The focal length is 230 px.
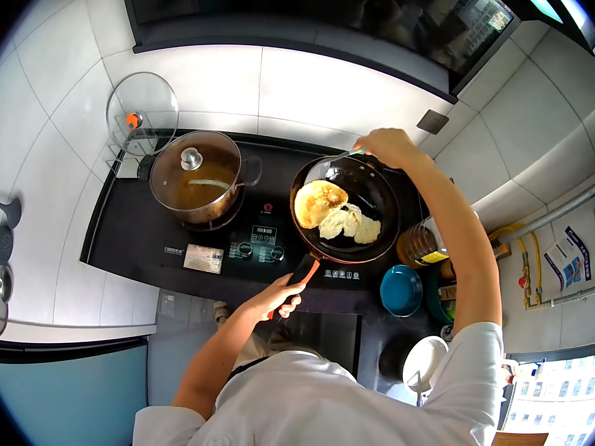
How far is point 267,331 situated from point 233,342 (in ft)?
4.048

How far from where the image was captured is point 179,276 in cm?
62.7

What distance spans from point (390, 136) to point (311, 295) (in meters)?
0.491

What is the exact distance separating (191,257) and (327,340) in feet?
2.648

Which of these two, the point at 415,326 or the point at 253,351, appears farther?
the point at 415,326

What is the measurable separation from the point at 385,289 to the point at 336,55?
685 millimetres

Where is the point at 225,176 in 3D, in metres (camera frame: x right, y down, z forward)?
(-0.213, -0.136, 0.641)

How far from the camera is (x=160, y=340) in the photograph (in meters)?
1.213

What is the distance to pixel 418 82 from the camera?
0.440 metres

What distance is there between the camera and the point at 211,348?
1.117 feet

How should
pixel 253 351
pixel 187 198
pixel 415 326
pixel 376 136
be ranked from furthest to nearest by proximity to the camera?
pixel 415 326 → pixel 187 198 → pixel 253 351 → pixel 376 136

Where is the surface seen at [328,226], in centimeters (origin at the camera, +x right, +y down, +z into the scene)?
(8.7, 1.1, 64.3)

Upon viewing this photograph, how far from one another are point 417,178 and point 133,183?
96.8 centimetres

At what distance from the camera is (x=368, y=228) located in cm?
66.1

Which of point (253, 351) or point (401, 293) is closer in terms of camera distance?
point (253, 351)

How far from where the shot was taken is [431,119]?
1.983 ft

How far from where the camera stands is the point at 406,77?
0.438 metres

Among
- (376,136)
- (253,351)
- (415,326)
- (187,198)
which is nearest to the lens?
(376,136)

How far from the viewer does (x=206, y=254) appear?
0.658 m

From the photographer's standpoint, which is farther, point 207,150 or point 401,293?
point 401,293

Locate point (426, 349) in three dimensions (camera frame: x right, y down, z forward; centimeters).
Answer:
(40.1, 40.0, 55.2)

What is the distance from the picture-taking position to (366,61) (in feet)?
1.412

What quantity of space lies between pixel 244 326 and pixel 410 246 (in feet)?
1.853
